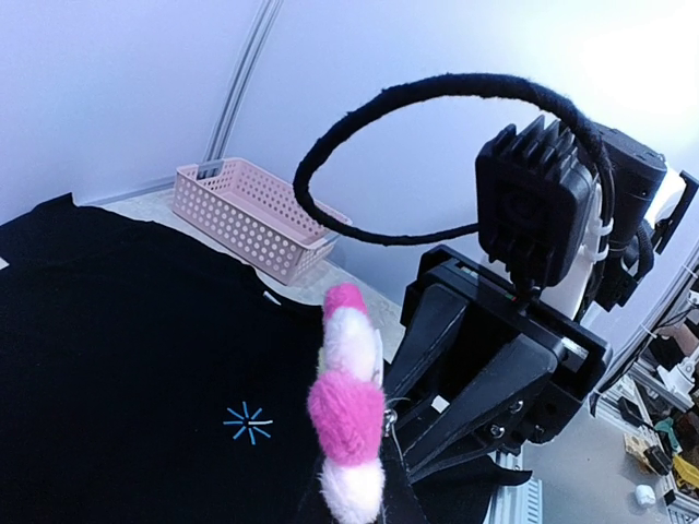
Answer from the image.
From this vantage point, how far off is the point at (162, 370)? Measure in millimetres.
373 mm

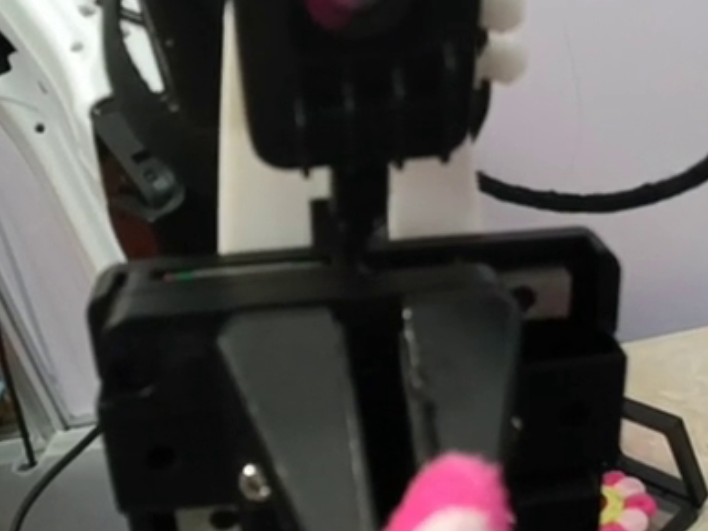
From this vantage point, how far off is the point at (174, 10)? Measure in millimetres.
247 mm

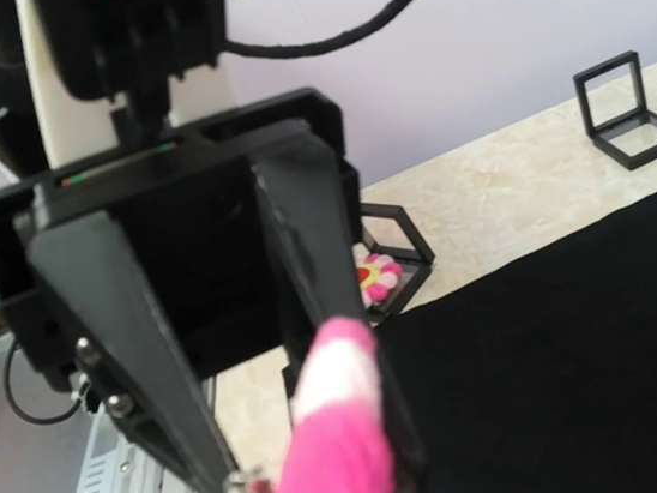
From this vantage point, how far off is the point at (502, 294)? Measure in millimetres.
463 mm

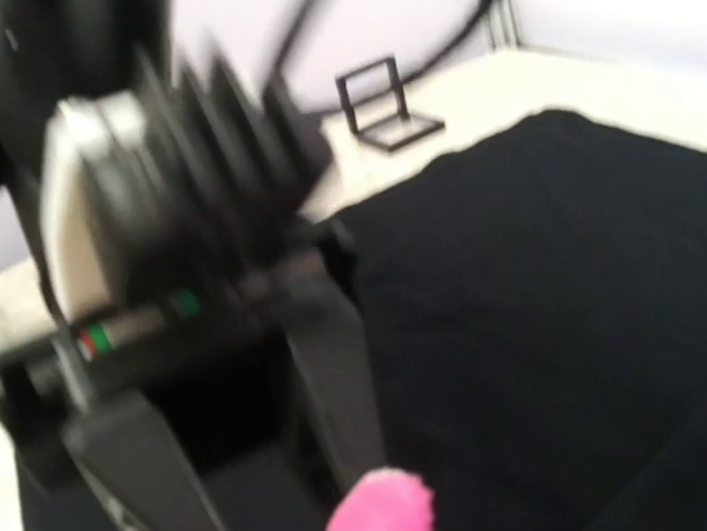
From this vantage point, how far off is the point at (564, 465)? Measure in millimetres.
272 mm

